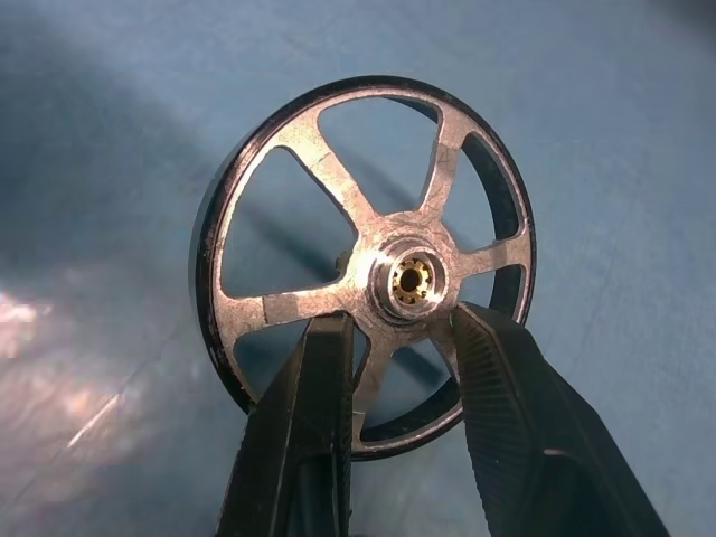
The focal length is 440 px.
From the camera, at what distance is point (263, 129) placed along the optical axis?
3.33 inches

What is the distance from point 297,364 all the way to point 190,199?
7.9 centimetres

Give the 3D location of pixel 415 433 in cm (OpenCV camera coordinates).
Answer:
(1.4, 3.9, 10.4)

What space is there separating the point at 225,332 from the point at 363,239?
3.3 centimetres

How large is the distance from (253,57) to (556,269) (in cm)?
14.5

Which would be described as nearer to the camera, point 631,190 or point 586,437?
point 586,437

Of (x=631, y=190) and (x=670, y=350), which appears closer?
(x=670, y=350)

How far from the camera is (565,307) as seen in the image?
0.581ft

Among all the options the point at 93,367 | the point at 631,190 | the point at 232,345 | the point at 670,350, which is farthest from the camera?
the point at 631,190

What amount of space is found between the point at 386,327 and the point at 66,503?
7.9 cm

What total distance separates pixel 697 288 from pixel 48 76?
0.889 ft

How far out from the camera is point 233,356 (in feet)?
0.286

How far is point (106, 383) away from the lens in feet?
0.347

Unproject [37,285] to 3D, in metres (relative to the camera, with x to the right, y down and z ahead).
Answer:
(-0.079, 0.004, 0.108)

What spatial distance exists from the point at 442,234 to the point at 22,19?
0.474 ft

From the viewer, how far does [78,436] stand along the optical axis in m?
0.100

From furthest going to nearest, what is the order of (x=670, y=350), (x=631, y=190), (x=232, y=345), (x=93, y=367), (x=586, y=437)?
(x=631, y=190) > (x=670, y=350) > (x=93, y=367) > (x=232, y=345) > (x=586, y=437)

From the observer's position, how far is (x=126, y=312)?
11.3cm

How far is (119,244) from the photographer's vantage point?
0.119 m

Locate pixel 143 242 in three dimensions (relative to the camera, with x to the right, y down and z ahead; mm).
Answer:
(-58, -7, 121)

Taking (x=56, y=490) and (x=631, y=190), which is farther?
(x=631, y=190)

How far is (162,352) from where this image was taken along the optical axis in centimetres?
11.3

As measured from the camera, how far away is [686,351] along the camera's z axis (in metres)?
0.188
